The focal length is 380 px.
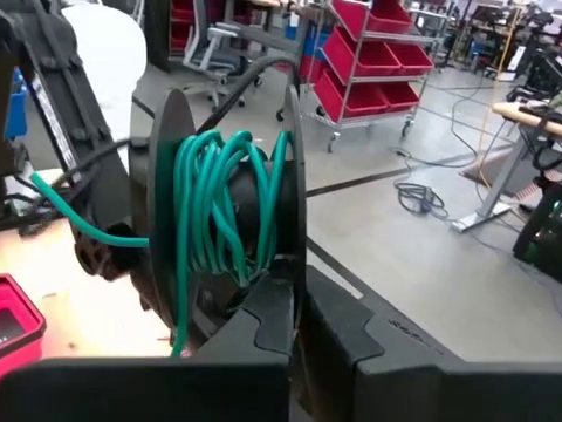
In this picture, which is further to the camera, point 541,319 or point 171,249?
point 541,319

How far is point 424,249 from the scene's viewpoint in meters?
2.19

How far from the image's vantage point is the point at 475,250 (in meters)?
2.27

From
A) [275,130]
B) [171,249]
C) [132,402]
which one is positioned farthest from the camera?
[275,130]

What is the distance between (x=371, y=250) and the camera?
82.18 inches

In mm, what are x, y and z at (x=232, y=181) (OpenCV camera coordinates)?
(-15, -9, 117)

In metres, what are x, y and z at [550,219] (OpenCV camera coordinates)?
(1.471, 0.048, 2.141)

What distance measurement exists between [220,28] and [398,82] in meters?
1.67

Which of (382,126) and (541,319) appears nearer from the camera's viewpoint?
(541,319)

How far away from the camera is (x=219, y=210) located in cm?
11.1

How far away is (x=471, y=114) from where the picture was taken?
4.55m

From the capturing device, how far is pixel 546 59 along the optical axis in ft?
7.11

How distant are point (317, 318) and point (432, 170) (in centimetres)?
339.5

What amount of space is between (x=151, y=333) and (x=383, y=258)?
1728 mm

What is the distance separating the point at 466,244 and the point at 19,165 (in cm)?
231.6

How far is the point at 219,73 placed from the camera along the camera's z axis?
140.11 inches

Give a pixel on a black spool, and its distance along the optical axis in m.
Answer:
(247,202), 0.116 m

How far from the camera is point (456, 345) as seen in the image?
1.61 metres
